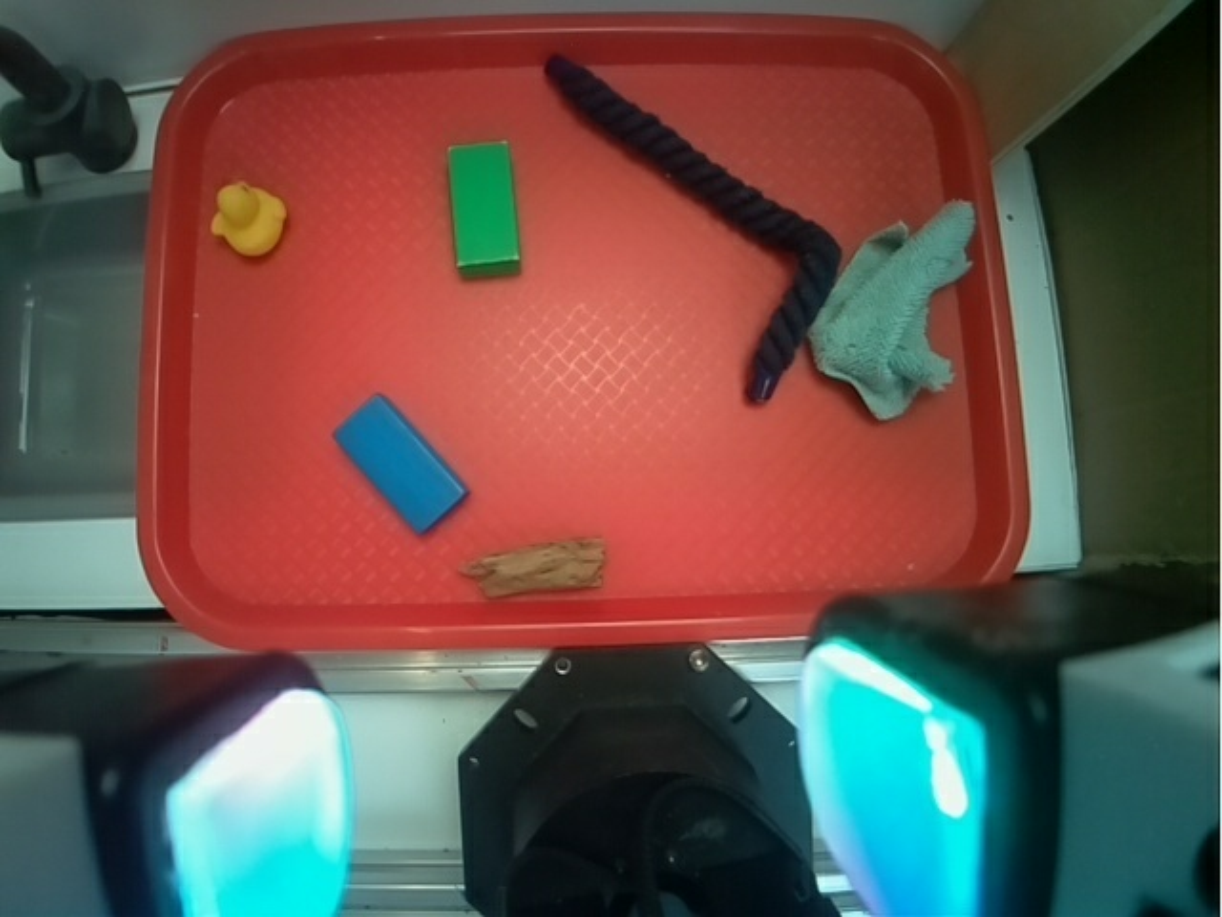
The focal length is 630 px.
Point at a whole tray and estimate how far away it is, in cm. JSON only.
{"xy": [573, 610], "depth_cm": 28.2}
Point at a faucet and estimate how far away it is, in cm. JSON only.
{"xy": [60, 117], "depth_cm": 27.4}
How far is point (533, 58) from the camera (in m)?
0.310
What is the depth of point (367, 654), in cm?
28.7
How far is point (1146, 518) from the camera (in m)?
0.268
